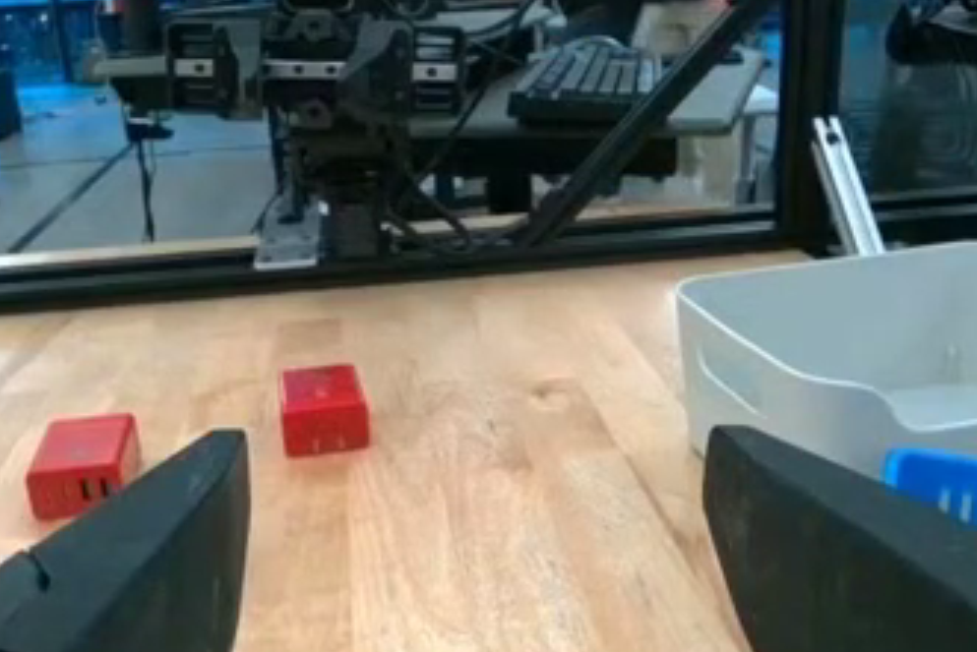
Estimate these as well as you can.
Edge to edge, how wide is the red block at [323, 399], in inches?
1.7
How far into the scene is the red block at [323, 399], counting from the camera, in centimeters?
51.9
